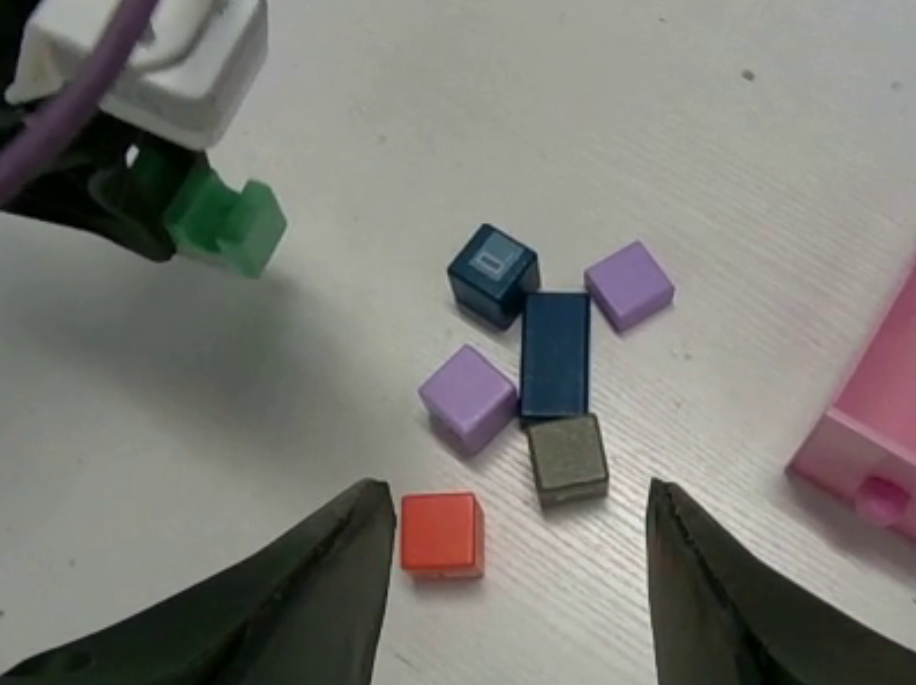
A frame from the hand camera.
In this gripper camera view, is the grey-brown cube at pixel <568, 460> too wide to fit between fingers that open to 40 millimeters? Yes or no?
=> No.
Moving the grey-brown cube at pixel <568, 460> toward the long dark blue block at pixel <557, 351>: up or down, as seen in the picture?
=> up
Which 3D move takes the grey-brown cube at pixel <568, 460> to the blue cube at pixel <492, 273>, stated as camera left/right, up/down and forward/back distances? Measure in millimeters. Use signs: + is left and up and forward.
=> [32, 79, 28]
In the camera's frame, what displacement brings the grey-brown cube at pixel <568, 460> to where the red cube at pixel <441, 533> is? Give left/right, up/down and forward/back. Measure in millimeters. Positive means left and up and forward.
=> [50, -28, -10]
